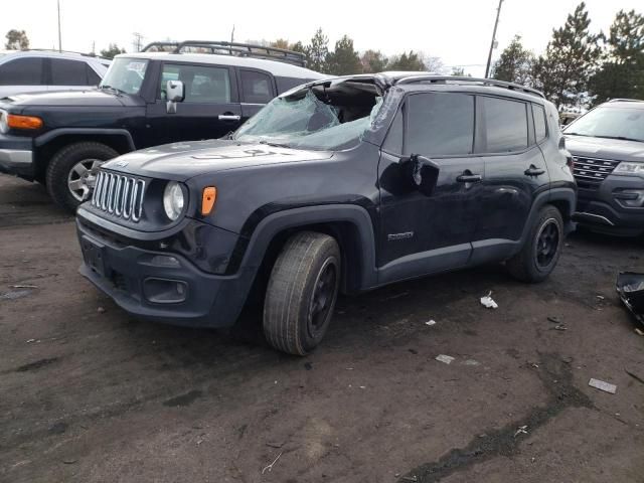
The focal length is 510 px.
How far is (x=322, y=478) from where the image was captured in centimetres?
229

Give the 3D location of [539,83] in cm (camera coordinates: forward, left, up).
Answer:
(3709, -1571, 1143)

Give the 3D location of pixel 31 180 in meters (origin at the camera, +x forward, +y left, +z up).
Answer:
(6.29, 3.55, 0.74)

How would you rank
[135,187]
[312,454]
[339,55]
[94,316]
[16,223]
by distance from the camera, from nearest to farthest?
[312,454], [135,187], [94,316], [16,223], [339,55]

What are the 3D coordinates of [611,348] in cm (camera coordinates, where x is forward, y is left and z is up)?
(384, -216, -80)

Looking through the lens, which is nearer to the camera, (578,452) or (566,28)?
(578,452)

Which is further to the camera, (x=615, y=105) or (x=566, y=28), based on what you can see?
(x=566, y=28)

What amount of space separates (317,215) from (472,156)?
168 cm

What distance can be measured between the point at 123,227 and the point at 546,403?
2.68 meters

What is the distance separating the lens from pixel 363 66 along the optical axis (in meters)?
53.9

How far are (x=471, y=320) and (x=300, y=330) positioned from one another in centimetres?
173

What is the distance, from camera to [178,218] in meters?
2.77

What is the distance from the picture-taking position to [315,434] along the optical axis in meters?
2.59

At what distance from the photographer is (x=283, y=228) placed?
2.95 metres

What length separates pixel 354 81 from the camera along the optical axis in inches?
162

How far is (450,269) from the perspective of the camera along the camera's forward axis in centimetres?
412

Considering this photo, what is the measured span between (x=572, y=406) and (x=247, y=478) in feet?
6.44

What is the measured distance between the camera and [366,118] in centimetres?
371

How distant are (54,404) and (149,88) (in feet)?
15.6

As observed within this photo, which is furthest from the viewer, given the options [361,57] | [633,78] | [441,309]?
[361,57]

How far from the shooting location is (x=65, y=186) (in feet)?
19.9

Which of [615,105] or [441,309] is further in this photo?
[615,105]

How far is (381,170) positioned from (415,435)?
1679 mm
